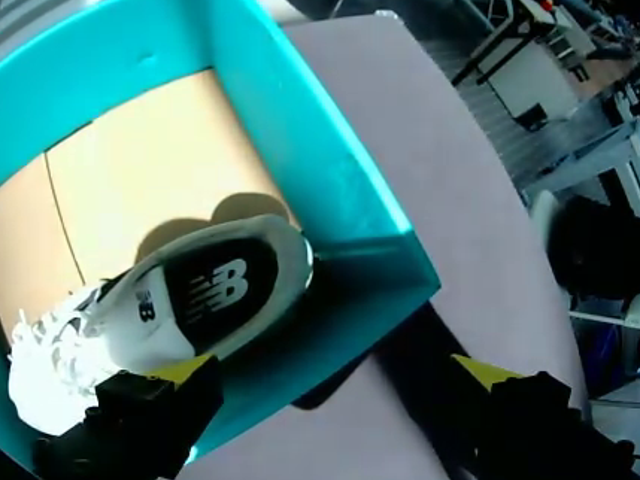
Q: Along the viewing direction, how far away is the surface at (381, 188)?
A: 169 mm
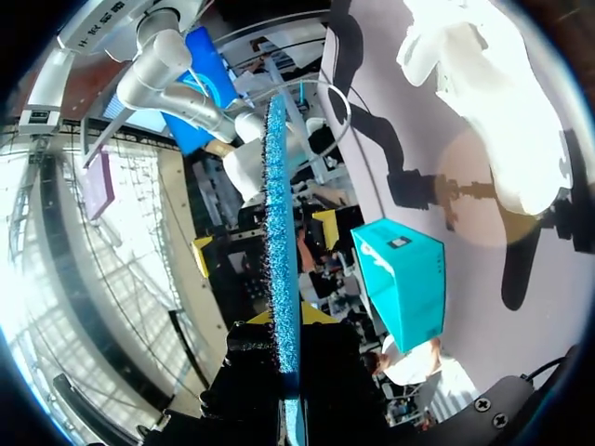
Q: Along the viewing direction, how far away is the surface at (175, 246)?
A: 5092 mm
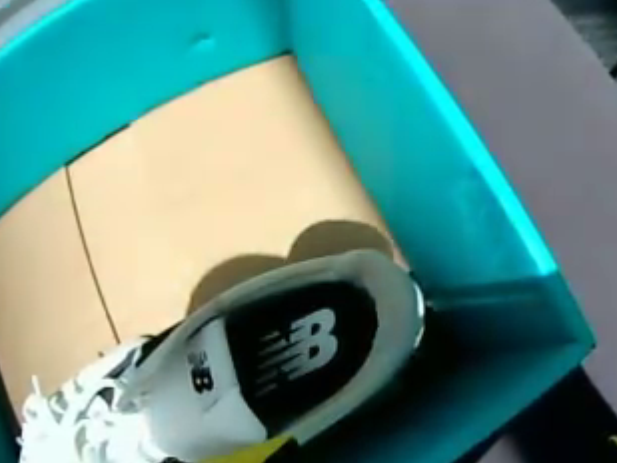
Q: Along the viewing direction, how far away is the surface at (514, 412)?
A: 130 mm
